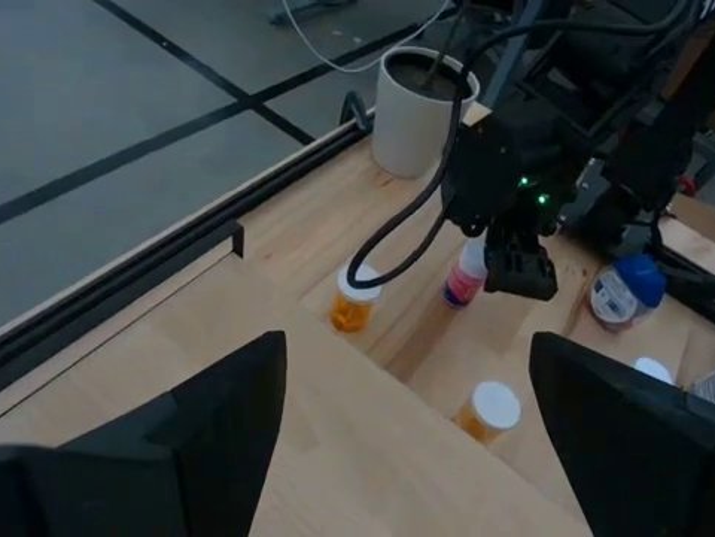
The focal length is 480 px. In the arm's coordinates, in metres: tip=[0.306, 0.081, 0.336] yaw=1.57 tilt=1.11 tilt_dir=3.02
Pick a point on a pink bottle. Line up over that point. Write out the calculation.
Pink bottle: pixel (468, 276)
Going straight down, the gripper lands: below the picture
Gap right in the picture ≈ 0.164 m
Gap up in the picture ≈ 0.296 m
Picture right, in the arm's axes = (cos(yaw), sin(yaw)) = (cos(1.57), sin(1.57)) = (0.001, 1.000)
Picture up, in the arm's axes = (-sin(yaw), cos(yaw)) = (-1.000, 0.001)
Move = gap right × picture right + gap up × picture up = 0.164 × (0.001, 1.000) + 0.296 × (-1.000, 0.001) = (-0.296, 0.164) m
New position = tip + move = (0.306, 0.081) + (-0.296, 0.164) = (0.010, 0.245) m
Distance to move = √((-0.296)² + 0.164²) = 0.338 m
Lined up to begin with (within 0.02 m)? 0.338 ≥ 0.02, so no
